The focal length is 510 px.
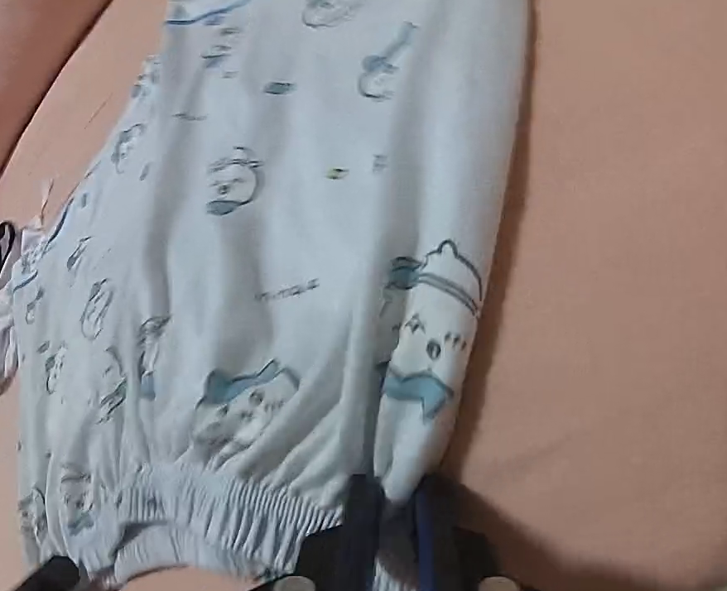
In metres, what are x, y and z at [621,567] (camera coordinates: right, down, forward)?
(0.049, 0.050, 0.078)

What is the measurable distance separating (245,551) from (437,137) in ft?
0.40

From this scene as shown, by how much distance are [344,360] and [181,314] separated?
0.08 meters

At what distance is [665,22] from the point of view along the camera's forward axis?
99 millimetres

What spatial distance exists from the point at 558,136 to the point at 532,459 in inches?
2.94

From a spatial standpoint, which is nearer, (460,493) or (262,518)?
(460,493)

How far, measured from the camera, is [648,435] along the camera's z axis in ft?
0.27

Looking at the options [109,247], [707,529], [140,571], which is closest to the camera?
[707,529]

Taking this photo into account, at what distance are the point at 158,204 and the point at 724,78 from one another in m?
0.21

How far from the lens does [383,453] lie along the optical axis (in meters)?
0.11

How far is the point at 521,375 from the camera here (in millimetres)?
102

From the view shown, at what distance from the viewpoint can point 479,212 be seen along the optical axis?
0.12 metres

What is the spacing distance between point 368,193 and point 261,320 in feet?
0.16

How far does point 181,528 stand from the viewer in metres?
0.15

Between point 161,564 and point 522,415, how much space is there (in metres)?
0.15

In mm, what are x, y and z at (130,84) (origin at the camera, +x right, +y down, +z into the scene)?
(-185, -174, 356)

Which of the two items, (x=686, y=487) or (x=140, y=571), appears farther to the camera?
(x=140, y=571)

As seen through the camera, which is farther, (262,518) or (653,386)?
(262,518)

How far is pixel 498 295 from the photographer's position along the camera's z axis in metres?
0.11

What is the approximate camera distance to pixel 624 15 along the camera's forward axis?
0.11m

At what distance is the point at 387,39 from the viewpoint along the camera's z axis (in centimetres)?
15.4

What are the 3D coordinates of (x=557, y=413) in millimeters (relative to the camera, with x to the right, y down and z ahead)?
(39, 23, 95)

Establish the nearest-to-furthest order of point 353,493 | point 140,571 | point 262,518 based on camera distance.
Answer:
point 353,493 → point 262,518 → point 140,571
